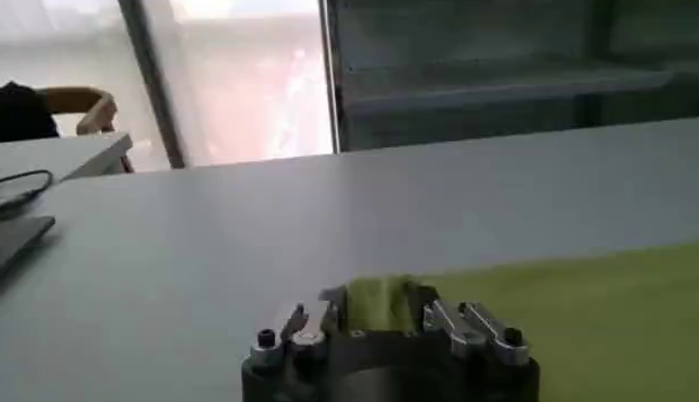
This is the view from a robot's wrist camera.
Prompt: Range to the point at 576,135, in meters? Reply in plain English.
Response: The estimated depth of the point at 576,135 from the camera is 0.44 m.

Prompt: Camera distance of the point at 476,262, in meters? Reply in plain English.
Response: From where the picture was taken, the point at 476,262 is about 0.25 m away.

Prompt: How far off is the point at 238,105 from whoever took this picture, in meters? Reply in plain English.
Response: In this image, the depth of the point at 238,105 is roughly 1.53 m.

Prompt: Which of the two, the point at 642,318 or the point at 51,127, is further from the camera? Reply in plain English.
Response: Of the point at 642,318 and the point at 51,127, the one farther from the camera is the point at 51,127.

Prompt: Next, the distance between the point at 51,127 and the point at 476,262. (Unit: meters) Reply in plain English.
Response: The vector from the point at 51,127 to the point at 476,262 has a length of 1.58 m.

